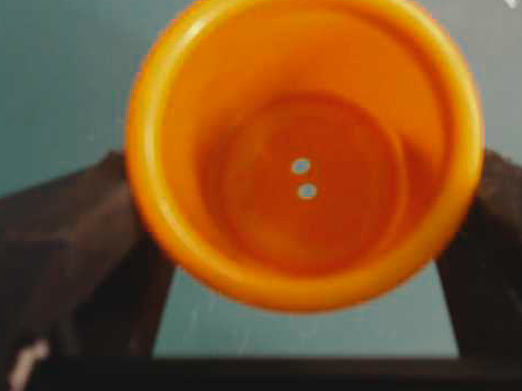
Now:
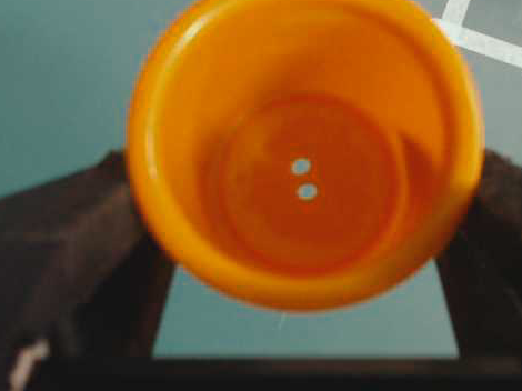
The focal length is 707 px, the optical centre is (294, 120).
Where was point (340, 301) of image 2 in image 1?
moved
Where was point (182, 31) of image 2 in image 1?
moved
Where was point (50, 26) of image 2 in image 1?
out of view
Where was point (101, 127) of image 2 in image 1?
[0, 61]
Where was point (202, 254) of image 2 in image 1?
moved
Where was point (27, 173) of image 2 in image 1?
out of view
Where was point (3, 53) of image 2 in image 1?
out of view
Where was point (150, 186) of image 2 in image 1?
moved
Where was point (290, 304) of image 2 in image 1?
moved
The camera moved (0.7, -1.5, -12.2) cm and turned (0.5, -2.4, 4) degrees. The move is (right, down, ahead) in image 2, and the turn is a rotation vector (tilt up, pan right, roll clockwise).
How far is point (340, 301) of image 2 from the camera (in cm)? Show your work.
Same point in image 1: it moved, so can't triangulate
Depth by eye ≈ 10.9 cm
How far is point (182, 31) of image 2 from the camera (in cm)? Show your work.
Same point in image 1: it moved, so can't triangulate
Depth by eye ≈ 12.3 cm
